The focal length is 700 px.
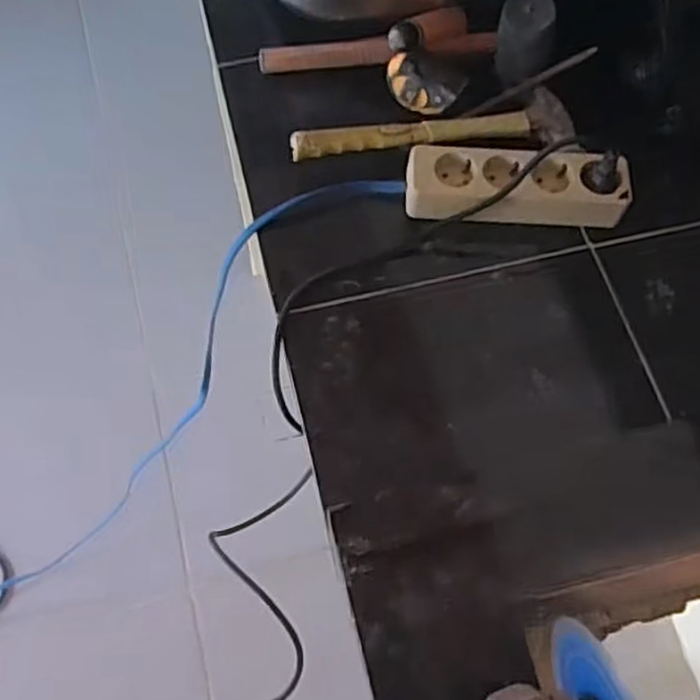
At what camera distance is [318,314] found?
617 millimetres

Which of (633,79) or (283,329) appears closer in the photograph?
(283,329)

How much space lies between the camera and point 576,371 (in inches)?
24.05

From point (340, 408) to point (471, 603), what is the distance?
0.666 ft

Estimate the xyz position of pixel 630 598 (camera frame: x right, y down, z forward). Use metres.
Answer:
(0.173, 0.153, 0.428)

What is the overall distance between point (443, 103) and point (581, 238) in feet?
0.615

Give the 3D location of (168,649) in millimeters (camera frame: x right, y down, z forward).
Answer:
(-327, 541, 1256)

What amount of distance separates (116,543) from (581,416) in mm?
1003

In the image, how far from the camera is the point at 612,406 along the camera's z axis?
23.47 inches

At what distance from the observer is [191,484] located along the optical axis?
136.4 centimetres

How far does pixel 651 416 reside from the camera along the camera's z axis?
1.941 ft

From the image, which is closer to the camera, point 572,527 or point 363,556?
point 363,556

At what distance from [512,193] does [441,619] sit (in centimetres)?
37.7

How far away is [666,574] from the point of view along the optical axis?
42.6 centimetres

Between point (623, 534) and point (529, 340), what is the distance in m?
0.180

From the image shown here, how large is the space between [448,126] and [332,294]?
21.2 cm

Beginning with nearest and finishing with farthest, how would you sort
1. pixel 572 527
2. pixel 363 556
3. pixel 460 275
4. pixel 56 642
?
1. pixel 363 556
2. pixel 572 527
3. pixel 460 275
4. pixel 56 642

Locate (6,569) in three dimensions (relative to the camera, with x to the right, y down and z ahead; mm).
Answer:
(-658, 421, 1334)

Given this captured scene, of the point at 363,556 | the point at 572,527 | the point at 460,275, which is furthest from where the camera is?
the point at 460,275

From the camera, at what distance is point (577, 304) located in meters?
0.636

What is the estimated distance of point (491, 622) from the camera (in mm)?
436

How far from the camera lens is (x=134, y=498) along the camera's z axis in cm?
134.2

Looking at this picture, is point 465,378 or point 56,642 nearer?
point 465,378
